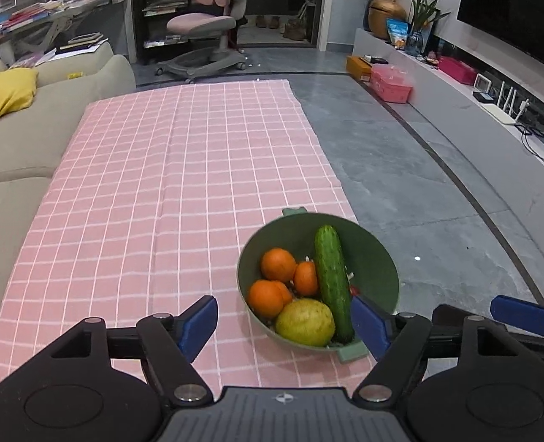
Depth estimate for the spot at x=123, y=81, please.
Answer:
about 1267 millimeters
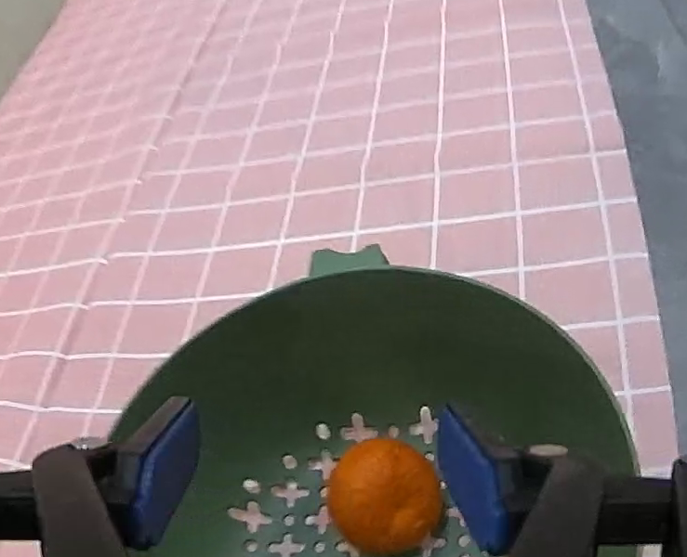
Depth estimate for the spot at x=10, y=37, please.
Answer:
about 864 millimeters
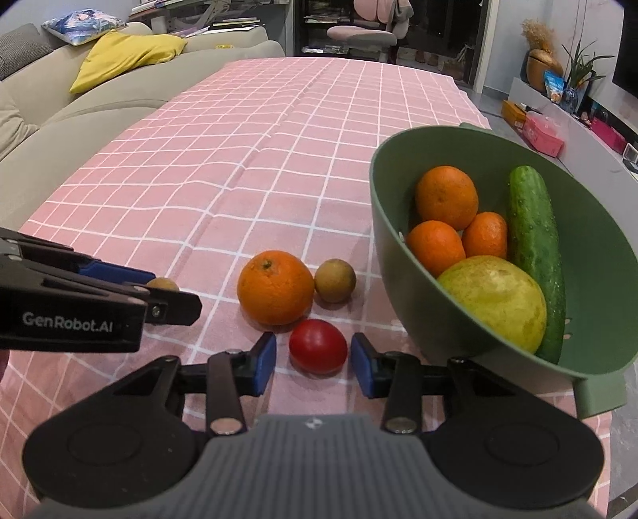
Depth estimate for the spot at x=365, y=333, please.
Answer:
about 174 millimeters
